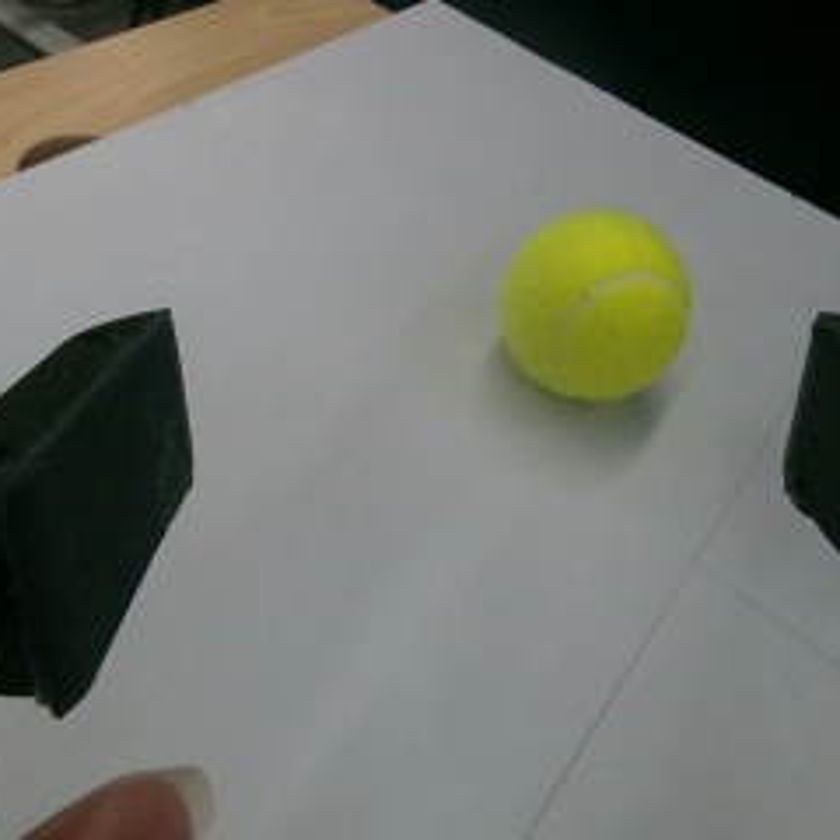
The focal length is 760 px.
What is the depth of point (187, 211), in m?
0.314
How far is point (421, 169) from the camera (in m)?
0.363
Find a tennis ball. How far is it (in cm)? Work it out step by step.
Position in the image: (596, 288)
Edges: (502, 306), (691, 306)
Apparent size = 691 - 502 = 189 px
Physical size ≈ 6.3 cm
Depth = focal length * physical size / apparent size = 760 * 6.3 / 189 = 25.3 cm
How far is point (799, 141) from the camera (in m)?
0.825
